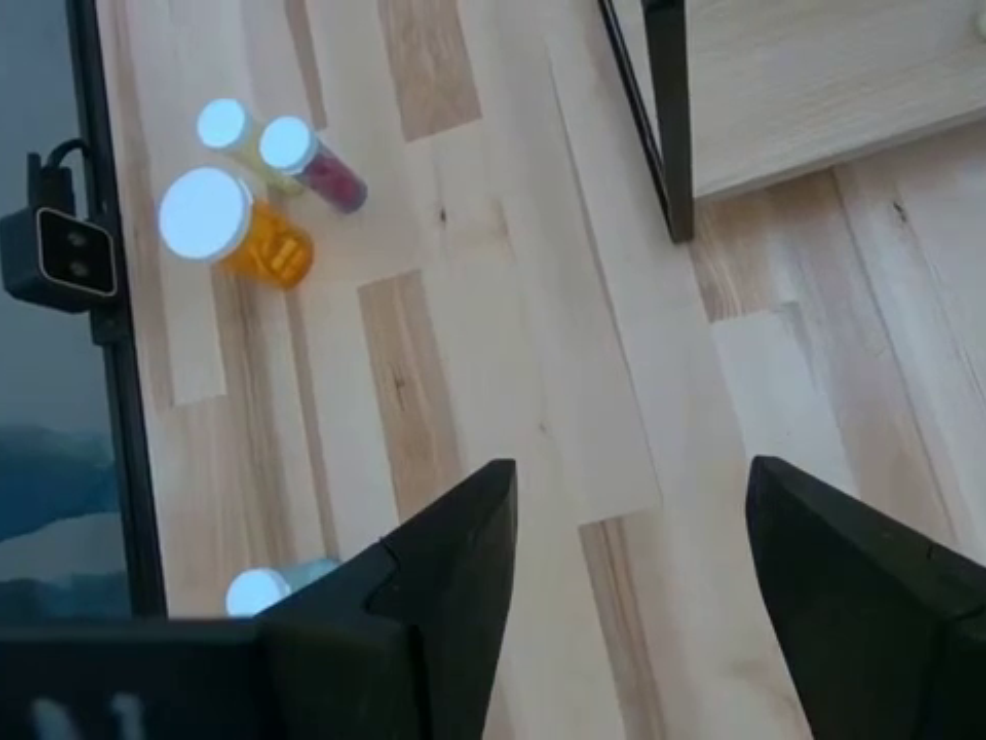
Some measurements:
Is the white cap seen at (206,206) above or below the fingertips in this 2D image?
above
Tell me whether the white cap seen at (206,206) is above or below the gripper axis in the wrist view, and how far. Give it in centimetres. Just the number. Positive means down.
-1.8
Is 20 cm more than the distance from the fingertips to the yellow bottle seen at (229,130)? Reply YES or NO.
NO
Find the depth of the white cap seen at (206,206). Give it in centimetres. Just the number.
31.3
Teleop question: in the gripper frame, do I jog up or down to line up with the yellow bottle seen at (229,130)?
up
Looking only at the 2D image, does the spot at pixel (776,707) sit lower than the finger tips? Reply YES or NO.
YES
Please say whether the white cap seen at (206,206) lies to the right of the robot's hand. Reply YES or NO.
NO
